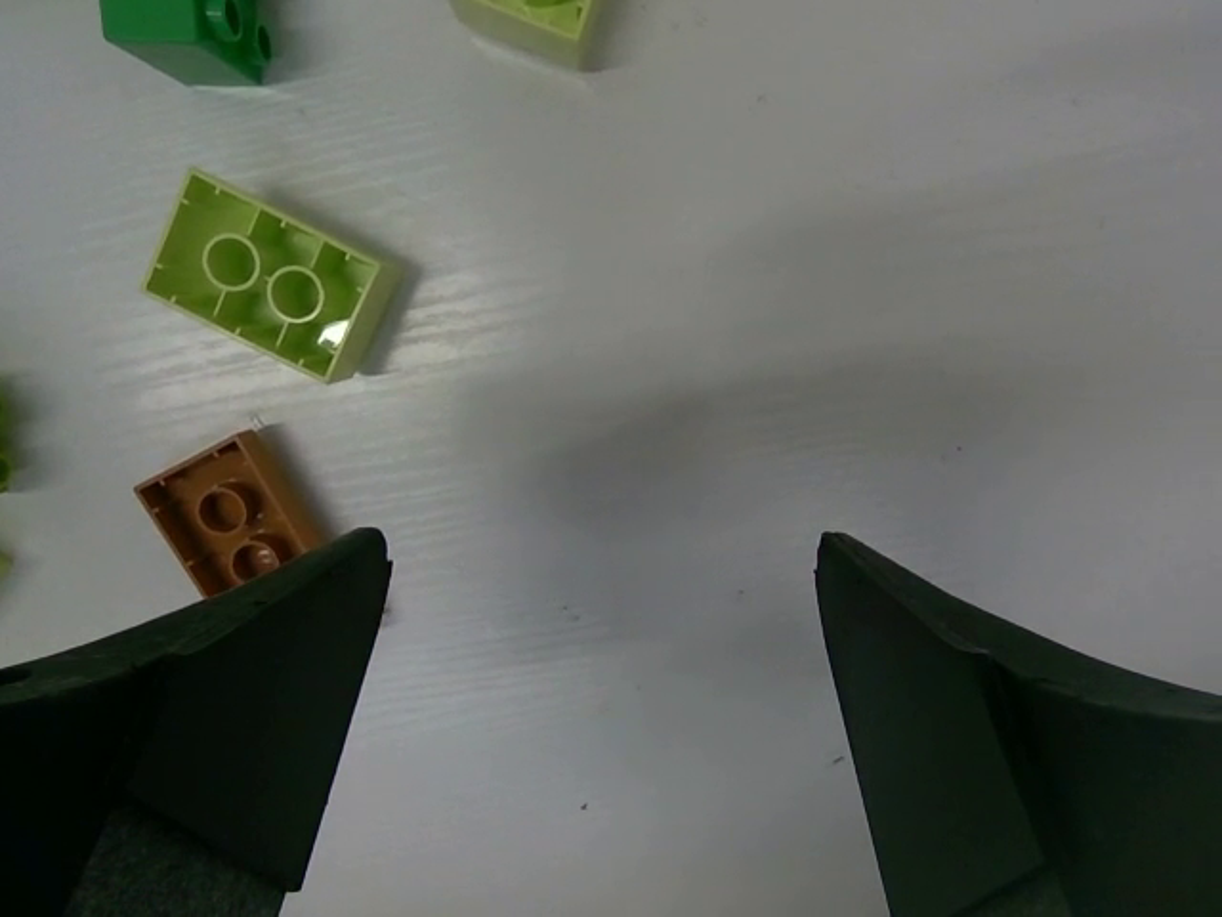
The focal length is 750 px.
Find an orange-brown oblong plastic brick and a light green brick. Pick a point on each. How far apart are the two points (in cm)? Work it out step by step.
Orange-brown oblong plastic brick: pixel (226, 507), depth ≈ 19.7 cm
Light green brick: pixel (239, 266), depth ≈ 17.9 cm
Difference across the image ≈ 6.0 cm
Depth difference = 19.7 - 17.9 = 1.8 cm
Distance = √(difference across the image² + depth difference²) = √(6.0² + 1.8²) = 6.3 cm
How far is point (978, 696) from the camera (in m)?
0.08
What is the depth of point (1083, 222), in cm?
19.9
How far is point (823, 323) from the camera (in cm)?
20.1
